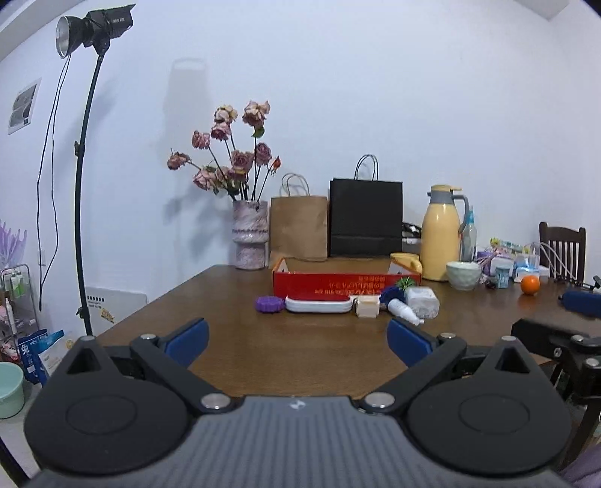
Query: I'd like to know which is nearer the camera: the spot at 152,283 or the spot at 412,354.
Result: spot at 412,354
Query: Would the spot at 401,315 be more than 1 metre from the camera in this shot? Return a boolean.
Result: false
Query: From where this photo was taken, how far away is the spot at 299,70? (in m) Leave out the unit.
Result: 0.978
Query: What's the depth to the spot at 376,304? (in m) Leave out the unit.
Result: 0.511
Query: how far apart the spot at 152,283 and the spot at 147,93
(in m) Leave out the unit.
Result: 0.868
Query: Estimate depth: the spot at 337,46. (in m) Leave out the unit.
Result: 0.960
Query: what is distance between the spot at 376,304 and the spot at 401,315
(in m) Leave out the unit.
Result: 0.053
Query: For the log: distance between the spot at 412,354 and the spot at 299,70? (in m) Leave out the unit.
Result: 1.168
